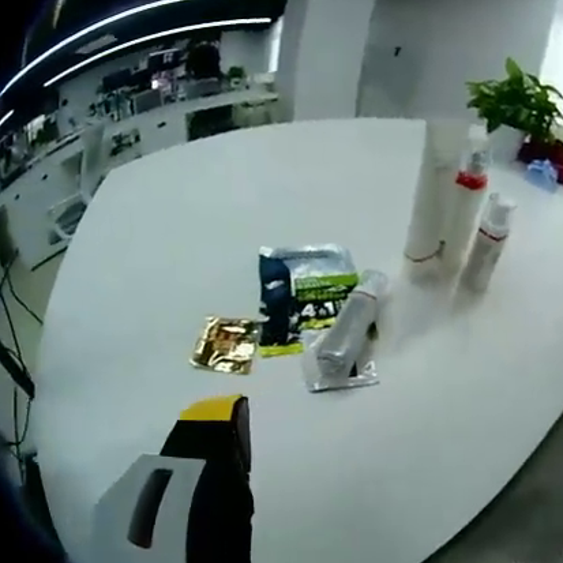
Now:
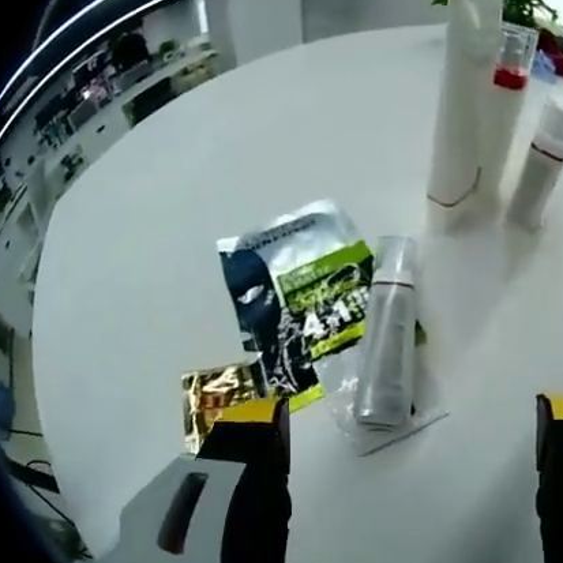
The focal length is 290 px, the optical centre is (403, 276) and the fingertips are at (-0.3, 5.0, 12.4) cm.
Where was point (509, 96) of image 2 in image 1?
[468, 193]
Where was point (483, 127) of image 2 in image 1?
[448, 212]
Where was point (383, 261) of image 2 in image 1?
[363, 282]
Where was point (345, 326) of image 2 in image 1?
[329, 316]
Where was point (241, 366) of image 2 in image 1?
[253, 321]
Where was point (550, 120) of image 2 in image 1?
[492, 210]
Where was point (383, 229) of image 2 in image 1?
[370, 266]
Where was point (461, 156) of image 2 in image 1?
[426, 229]
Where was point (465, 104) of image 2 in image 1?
[431, 194]
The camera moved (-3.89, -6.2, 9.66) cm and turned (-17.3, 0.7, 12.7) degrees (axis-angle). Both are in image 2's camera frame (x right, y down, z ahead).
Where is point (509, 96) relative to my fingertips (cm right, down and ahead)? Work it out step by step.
Match in image 1: (468, 193)
Lens distortion: too large to triangulate
Depth by eye ≈ 16.5 cm
Right of the camera ≈ 7.4 cm
Down from the camera ≈ -12.7 cm
From the fingertips = (right, down, depth) - fingertips = (7.4, -12.7, 16.5) - (-0.3, 5.0, 12.4) = (7.7, -17.7, 4.1) cm
Would the fingertips close on that exact spot? no
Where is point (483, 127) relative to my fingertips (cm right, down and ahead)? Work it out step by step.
Match in image 1: (448, 212)
Lens distortion: too large to triangulate
Depth by eye ≈ 18.4 cm
Right of the camera ≈ 5.7 cm
Down from the camera ≈ -10.8 cm
From the fingertips = (right, down, depth) - fingertips = (5.7, -10.8, 18.4) - (-0.3, 5.0, 12.4) = (6.0, -15.8, 6.0) cm
Would the fingertips close on that exact spot? no
